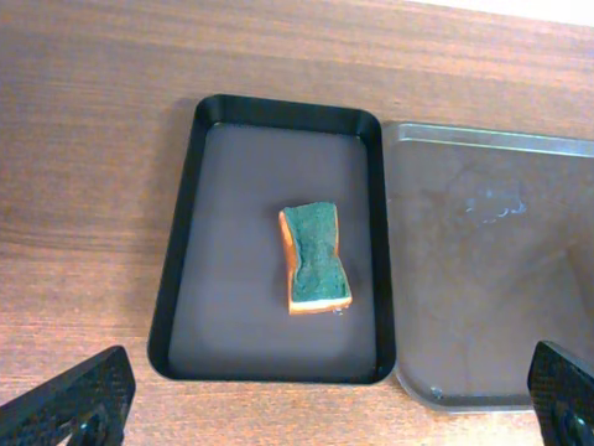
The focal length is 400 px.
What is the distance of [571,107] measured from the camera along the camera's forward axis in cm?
51.2

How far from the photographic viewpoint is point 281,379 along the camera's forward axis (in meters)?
0.33

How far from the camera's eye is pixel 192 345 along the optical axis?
334 millimetres

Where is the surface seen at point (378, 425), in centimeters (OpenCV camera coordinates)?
(6.6, 16.5, 32.0)

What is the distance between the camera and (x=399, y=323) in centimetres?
35.8

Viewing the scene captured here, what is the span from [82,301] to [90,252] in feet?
0.15

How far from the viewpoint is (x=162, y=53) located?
485mm

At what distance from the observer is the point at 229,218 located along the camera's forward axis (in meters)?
0.39

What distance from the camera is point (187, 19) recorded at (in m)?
0.52

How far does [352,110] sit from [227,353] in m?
0.26

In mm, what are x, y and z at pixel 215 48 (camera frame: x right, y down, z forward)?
(-97, -211, 497)

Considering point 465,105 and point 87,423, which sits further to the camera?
point 465,105

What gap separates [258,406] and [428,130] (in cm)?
33.8

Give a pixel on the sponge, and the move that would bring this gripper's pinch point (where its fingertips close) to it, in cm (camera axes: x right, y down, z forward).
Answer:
(317, 259), offset (1.0, -0.2, 25.4)

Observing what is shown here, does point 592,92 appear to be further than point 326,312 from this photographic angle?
Yes

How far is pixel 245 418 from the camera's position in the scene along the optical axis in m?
0.32

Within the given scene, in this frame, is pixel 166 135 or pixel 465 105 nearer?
pixel 166 135

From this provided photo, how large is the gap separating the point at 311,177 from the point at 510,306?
0.24 meters
